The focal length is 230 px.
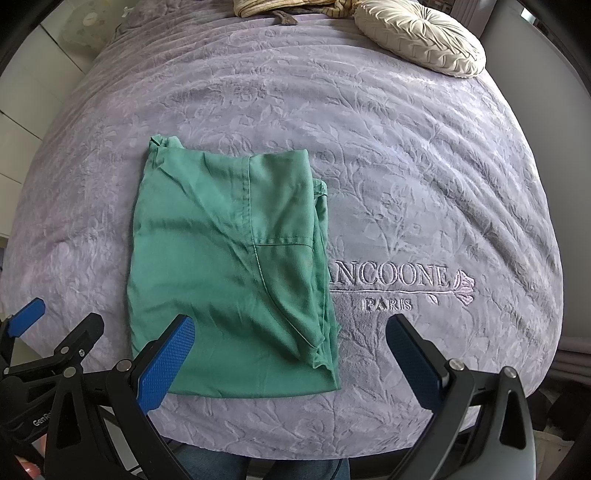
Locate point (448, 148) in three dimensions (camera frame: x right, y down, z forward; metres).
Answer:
(0.272, -0.176, 0.293)

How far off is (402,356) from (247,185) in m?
0.24

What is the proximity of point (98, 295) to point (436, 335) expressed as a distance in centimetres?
52.2

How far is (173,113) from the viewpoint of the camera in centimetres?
34.5

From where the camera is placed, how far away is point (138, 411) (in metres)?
0.04

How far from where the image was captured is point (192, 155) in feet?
0.91

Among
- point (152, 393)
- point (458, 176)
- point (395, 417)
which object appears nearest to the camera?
point (152, 393)

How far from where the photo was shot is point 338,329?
247 mm

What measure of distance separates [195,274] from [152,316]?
0.253 ft

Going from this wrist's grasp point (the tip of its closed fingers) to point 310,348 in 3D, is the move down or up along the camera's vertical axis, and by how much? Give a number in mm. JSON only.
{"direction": "down", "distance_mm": 53}

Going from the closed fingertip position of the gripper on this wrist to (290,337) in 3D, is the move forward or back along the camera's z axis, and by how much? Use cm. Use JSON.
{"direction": "forward", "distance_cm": 7.8}

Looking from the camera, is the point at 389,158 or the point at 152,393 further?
the point at 389,158

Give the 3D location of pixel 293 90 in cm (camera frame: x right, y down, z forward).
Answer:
(0.4, -28.0, 32.4)

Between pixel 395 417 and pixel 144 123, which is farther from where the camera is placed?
pixel 144 123

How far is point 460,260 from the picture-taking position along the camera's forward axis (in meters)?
0.26

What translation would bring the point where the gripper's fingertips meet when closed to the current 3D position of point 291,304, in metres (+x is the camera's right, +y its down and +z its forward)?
(0.000, 0.014, 0.084)

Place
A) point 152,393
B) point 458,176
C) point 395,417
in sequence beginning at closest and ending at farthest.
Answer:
1. point 152,393
2. point 395,417
3. point 458,176

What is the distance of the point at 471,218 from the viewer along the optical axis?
0.27m

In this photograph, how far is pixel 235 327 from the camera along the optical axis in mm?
220

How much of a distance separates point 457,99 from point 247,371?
0.62 meters

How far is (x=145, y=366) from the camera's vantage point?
65 millimetres

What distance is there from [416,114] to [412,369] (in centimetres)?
40.6

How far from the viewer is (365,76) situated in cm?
31.9

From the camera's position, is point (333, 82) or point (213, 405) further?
point (333, 82)

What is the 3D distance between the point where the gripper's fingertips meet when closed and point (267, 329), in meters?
0.09

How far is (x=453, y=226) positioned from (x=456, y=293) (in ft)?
0.32

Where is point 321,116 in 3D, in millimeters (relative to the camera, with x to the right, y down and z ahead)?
(49, -214, 313)
